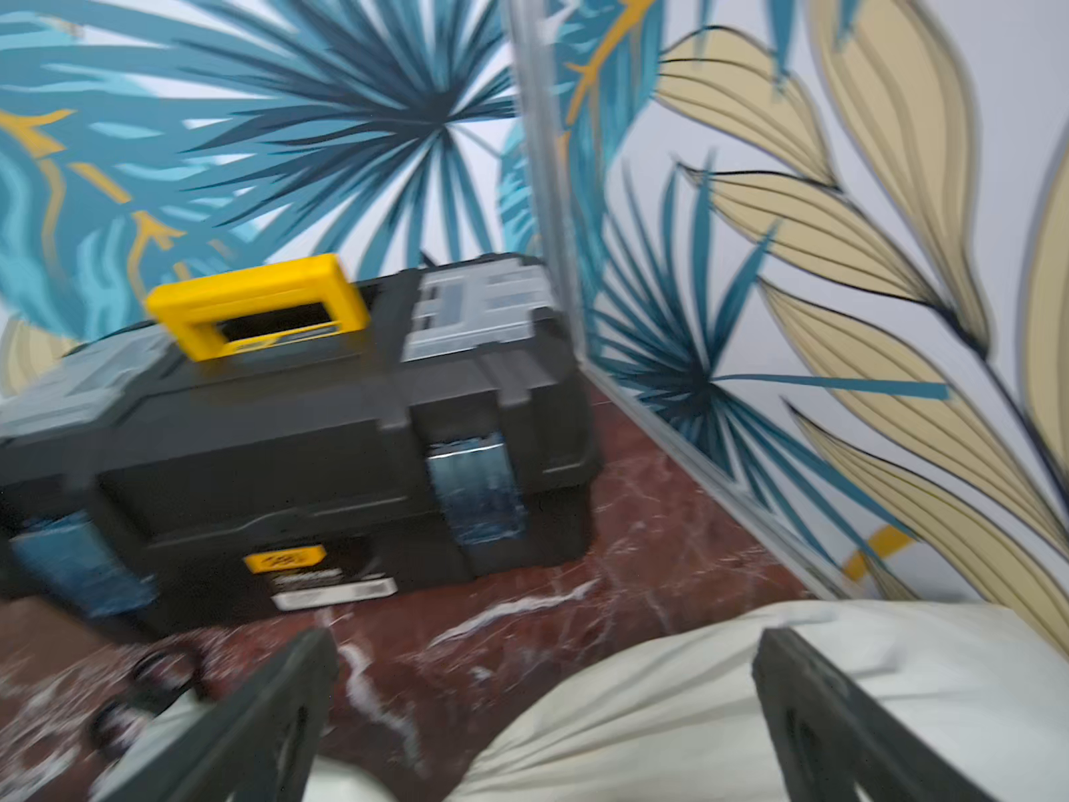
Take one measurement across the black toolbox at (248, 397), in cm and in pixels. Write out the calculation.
True size ≈ 23.6 cm
Edge pixels: (225, 275), (289, 611)
Apparent size = sqrt((289 - 225)^2 + (611 - 275)^2) = 342 px
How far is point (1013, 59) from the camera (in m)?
0.185
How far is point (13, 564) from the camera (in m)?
0.283
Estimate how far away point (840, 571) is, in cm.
37.6
